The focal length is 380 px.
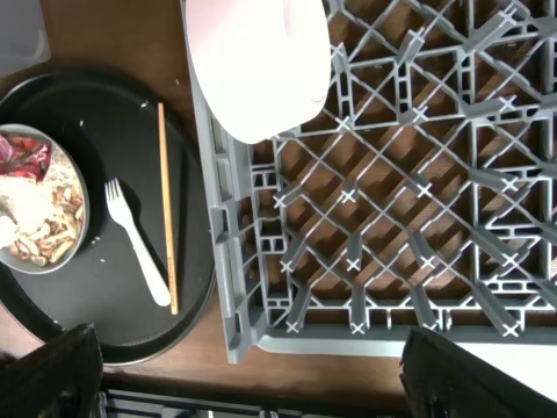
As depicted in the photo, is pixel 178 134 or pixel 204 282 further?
pixel 204 282

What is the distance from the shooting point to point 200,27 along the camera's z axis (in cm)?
19.7

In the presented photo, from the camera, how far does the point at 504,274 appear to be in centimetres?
34.5

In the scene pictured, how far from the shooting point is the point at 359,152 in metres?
0.36

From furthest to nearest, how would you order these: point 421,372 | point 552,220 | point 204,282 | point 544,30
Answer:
point 204,282 > point 552,220 > point 544,30 > point 421,372

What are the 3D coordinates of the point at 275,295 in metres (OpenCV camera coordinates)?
(-0.004, 0.092, 0.404)

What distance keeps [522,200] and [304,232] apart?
0.19 m

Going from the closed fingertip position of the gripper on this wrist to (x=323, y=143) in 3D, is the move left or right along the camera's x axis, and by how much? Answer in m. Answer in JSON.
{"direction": "right", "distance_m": 0.049}

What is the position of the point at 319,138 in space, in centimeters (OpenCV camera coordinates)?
(3.9, -6.7, 36.5)

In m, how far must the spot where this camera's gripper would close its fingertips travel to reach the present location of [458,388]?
0.05

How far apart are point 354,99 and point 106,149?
281 millimetres

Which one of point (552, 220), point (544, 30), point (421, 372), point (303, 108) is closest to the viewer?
point (421, 372)

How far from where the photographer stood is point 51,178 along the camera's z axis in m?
0.43

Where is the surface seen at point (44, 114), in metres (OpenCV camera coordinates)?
(-0.283, -0.114, 0.433)

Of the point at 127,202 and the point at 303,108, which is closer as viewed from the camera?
the point at 303,108

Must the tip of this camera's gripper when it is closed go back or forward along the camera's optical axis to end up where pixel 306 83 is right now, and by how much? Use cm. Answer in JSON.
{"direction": "forward", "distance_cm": 13.1}

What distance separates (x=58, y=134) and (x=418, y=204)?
0.41 m

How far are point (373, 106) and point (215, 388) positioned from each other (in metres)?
0.37

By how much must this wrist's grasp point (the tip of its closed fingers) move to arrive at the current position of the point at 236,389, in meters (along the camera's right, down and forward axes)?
(-0.044, 0.182, 0.353)

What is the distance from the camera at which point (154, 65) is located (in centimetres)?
39.8

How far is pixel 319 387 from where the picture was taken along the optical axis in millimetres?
422

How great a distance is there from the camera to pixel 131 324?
18.18 inches

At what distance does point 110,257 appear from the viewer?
450 mm

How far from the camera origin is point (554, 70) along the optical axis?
0.32 meters

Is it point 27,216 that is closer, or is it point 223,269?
point 223,269

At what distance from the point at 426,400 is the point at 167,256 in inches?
14.46

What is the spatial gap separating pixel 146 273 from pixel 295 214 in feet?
0.63
